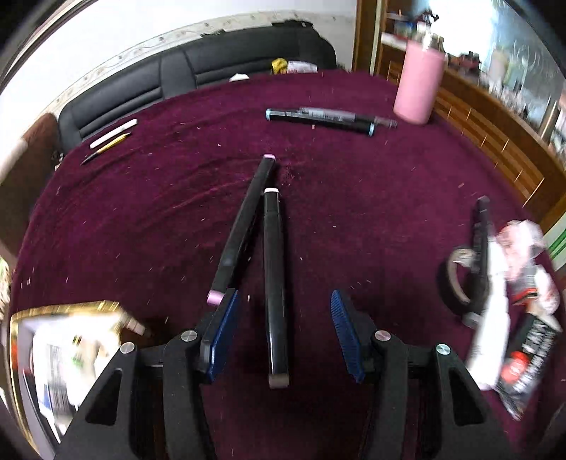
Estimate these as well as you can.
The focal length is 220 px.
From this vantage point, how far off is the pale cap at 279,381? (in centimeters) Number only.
10.4
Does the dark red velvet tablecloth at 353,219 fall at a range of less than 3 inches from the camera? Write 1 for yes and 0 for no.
0
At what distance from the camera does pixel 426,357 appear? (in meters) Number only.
0.064
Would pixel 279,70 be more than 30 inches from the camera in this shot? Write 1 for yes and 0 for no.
1
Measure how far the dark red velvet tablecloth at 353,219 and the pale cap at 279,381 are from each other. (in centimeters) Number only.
13.5
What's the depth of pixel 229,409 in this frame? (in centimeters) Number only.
10.2
